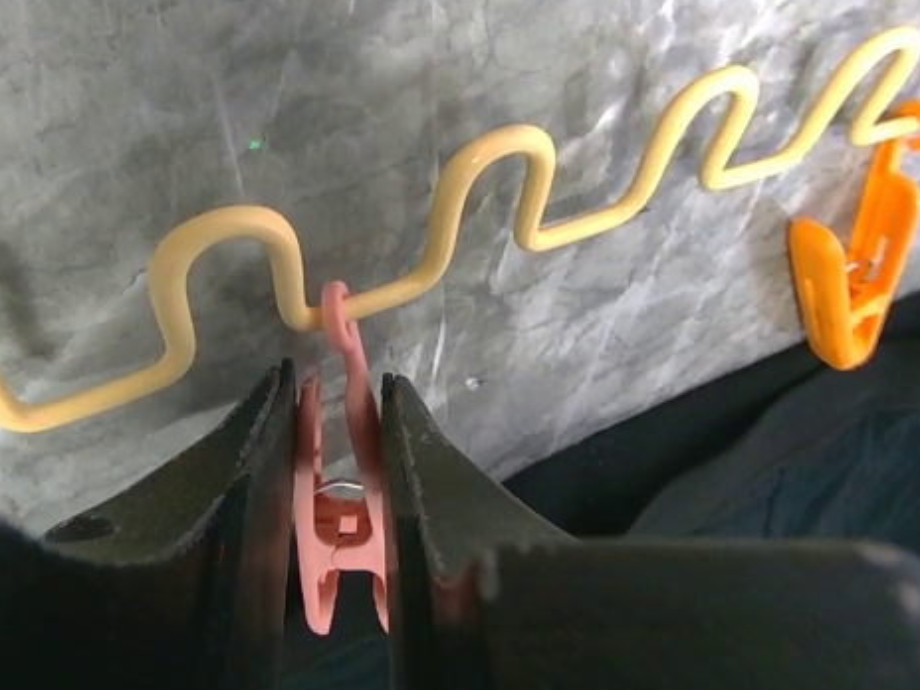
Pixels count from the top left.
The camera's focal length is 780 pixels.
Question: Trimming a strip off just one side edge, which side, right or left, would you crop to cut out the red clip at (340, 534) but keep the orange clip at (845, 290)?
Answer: left

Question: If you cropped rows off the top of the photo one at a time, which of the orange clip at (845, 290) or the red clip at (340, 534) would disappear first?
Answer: the orange clip

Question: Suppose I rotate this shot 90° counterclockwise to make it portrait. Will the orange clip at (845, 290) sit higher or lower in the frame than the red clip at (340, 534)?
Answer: higher

